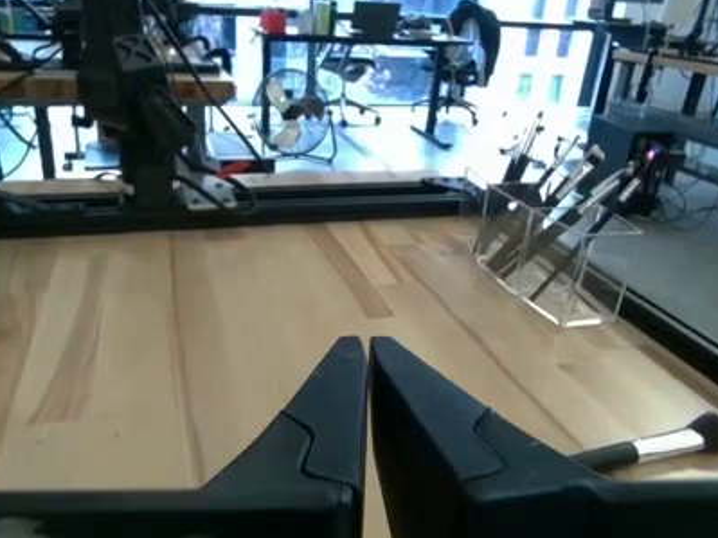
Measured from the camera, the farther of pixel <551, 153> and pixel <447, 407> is pixel <551, 153>.
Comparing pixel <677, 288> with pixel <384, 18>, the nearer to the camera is pixel <677, 288>.
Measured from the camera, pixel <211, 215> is 587 mm away.
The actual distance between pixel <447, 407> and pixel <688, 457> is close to 327 mm.
